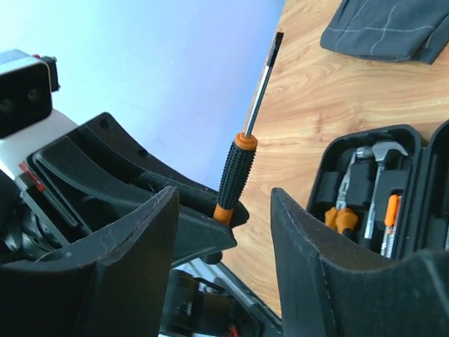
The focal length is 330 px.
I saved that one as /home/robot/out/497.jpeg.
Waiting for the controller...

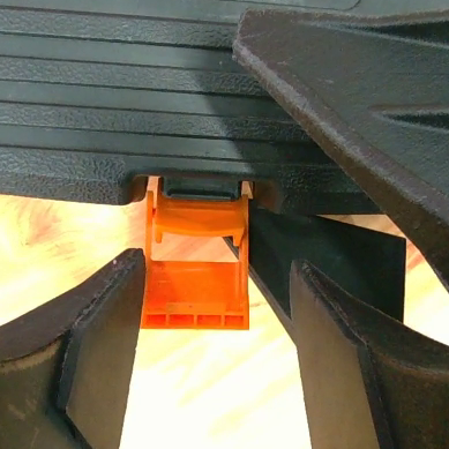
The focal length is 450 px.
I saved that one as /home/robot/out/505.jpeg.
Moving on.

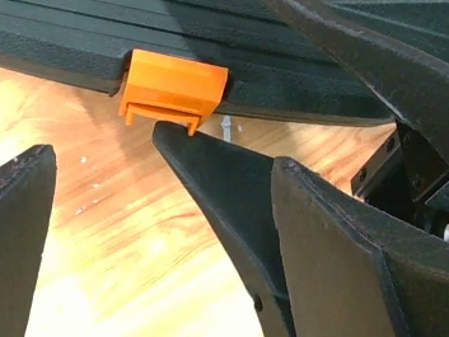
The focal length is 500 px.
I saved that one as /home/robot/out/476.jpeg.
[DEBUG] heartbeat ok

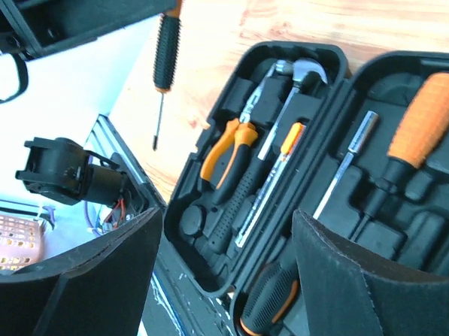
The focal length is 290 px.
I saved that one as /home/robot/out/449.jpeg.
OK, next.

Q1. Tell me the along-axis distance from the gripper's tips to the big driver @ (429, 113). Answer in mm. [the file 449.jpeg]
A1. 70 mm

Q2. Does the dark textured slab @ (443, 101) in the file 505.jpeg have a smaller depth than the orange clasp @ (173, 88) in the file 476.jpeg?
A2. yes

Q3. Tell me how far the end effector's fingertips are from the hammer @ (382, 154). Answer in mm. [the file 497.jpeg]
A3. 256 mm

